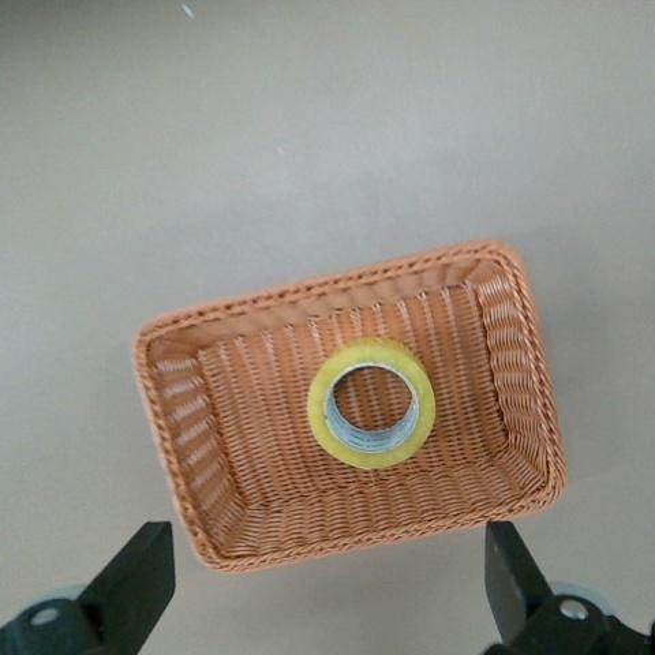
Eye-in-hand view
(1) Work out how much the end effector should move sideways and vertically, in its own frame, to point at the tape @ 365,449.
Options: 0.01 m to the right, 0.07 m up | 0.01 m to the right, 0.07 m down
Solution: 0.01 m to the right, 0.07 m down
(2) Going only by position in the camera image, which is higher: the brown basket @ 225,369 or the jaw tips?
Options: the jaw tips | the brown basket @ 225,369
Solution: the brown basket @ 225,369
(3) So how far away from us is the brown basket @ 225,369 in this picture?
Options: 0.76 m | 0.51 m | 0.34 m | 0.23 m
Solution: 0.51 m
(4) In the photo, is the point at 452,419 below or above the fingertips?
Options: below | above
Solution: above
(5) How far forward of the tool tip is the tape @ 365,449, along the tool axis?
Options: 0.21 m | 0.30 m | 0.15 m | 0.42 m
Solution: 0.30 m
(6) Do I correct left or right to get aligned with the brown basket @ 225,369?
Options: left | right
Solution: left
